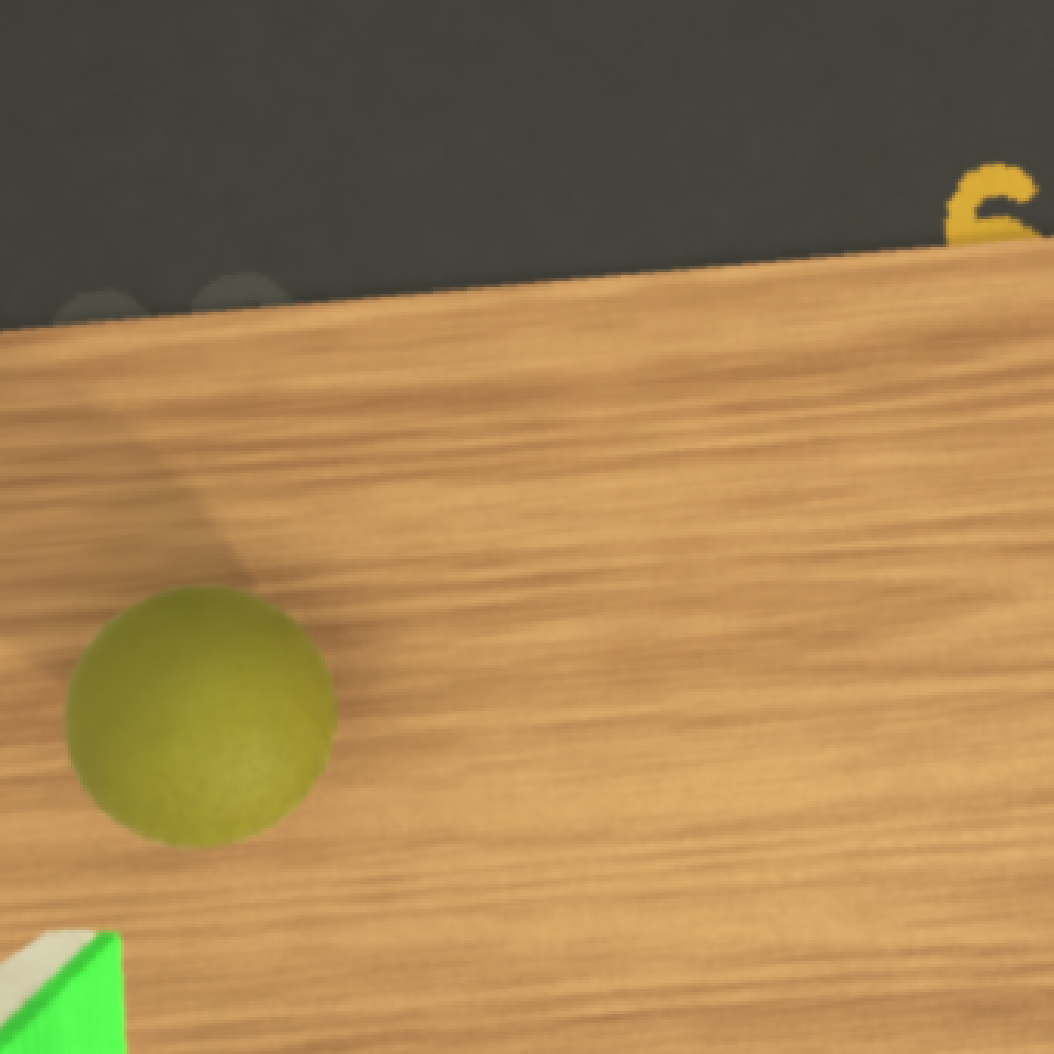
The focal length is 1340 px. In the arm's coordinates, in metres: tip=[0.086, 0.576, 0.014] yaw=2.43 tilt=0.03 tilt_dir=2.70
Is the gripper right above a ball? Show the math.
Ball: at (199, 715)
Going straight down, the gripper lands at: (600, 807)
Error right in the picture ≈ -0.057 m
Error up in the picture ≈ 0.025 m
Picture right, in the arm's axes = (cos(yaw), sin(yaw)) = (cos(2.43), sin(2.43)) = (-0.757, 0.653)
Picture up, in the arm's axes = (-sin(yaw), cos(yaw)) = (-0.653, -0.757)
Move = error right * picture right + error up * picture up = -0.057 * (-0.757, 0.653) + 0.025 * (-0.653, -0.757) = (0.027, -0.056) m
New position = tip + move = (0.086, 0.576) + (0.027, -0.056) = (0.113, 0.520) m
Length of the move = sqrt(0.027^2 + (-0.056)^2) = 0.062 m
Lined up (within 0.02 m)? 0.062 >= 0.02, so no
